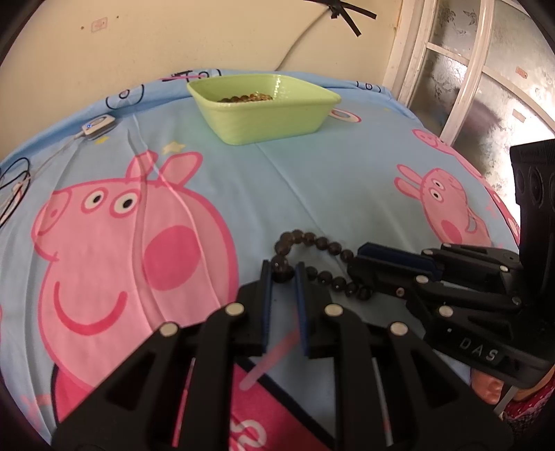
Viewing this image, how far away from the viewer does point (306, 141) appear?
0.809ft

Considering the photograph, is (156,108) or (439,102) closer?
(156,108)

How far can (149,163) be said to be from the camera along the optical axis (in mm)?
190

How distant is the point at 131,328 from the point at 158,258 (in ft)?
0.166

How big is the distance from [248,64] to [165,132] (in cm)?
26.8

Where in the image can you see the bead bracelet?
[312, 241]

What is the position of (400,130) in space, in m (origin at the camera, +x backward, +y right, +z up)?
(-0.340, 0.233, 0.173)

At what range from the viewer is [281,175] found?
195mm

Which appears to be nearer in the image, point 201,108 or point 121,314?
point 121,314

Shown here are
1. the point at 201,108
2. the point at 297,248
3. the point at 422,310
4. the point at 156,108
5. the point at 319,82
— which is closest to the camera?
the point at 422,310

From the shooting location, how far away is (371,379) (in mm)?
44

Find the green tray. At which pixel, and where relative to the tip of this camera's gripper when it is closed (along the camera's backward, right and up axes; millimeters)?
(264, 115), offset (-66, -16, 141)

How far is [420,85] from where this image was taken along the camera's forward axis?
18.40 inches

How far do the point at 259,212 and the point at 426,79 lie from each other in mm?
691

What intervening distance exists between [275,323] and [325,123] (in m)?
0.286

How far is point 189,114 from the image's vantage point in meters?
0.276

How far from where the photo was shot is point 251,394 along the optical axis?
81 millimetres

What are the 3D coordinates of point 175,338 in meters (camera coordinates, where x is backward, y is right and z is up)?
(-0.060, -0.036, -0.041)

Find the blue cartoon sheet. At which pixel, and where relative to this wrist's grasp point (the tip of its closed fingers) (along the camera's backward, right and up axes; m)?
[312,180], offset (-0.064, 0.030, 0.071)

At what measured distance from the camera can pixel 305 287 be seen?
3.82 inches
